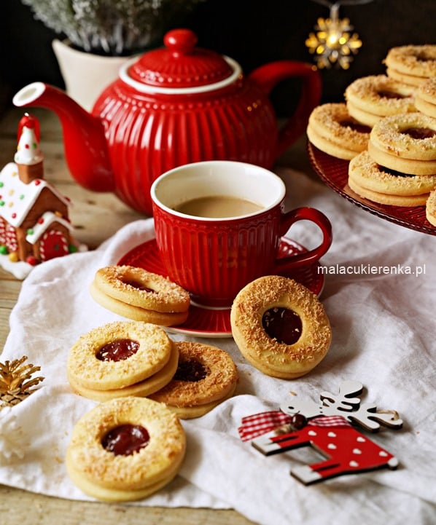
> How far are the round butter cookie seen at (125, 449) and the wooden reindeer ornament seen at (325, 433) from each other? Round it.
About 5 in.
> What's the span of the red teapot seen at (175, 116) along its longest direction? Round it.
About 9 in.
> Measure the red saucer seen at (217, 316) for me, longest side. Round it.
About 6 in.
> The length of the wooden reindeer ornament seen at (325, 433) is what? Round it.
About 4 in.
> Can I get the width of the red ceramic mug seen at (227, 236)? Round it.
About 5 in.
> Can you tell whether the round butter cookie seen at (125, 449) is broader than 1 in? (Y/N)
Y.
